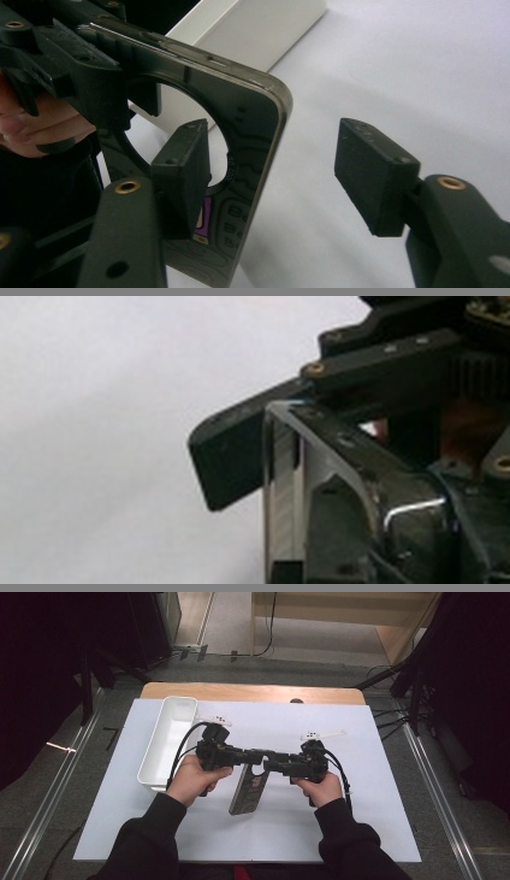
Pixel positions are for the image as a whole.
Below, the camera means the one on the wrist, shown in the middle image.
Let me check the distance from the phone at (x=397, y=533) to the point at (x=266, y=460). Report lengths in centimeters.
9.1 cm.

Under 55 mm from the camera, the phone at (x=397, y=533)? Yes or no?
No.

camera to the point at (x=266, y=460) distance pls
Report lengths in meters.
0.176 m.

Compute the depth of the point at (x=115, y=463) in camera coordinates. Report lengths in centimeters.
29.5 cm.

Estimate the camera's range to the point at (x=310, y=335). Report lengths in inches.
17.1 in.

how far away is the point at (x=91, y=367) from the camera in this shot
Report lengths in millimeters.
327 mm.

